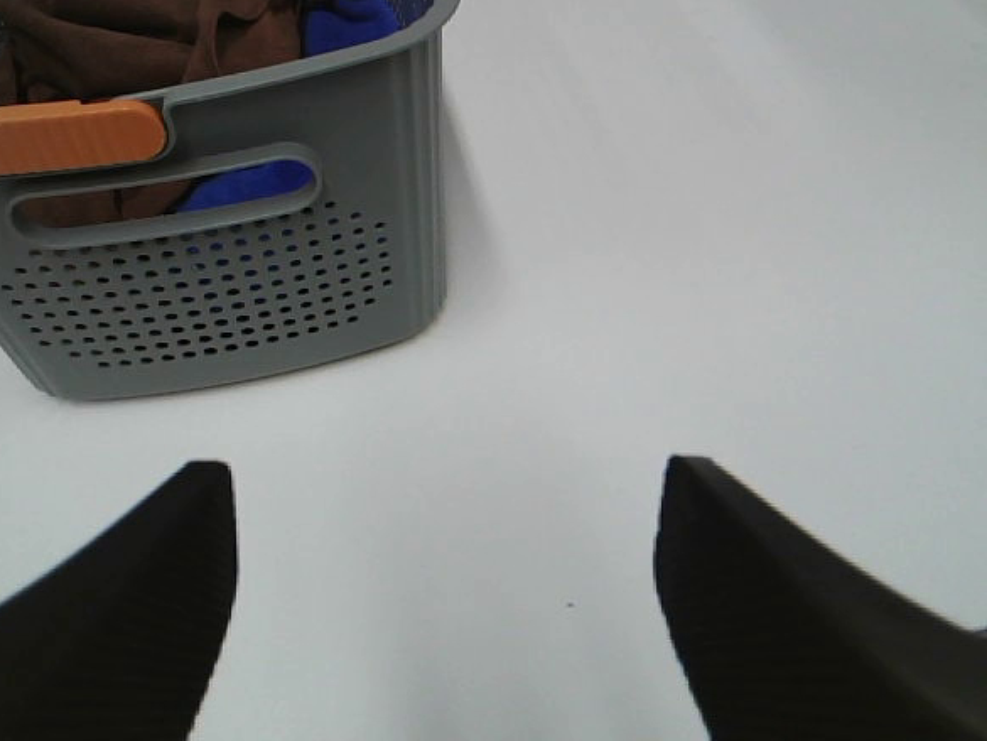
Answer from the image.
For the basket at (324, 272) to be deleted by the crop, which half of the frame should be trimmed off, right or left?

left

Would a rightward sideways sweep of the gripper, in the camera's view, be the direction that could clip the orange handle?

no

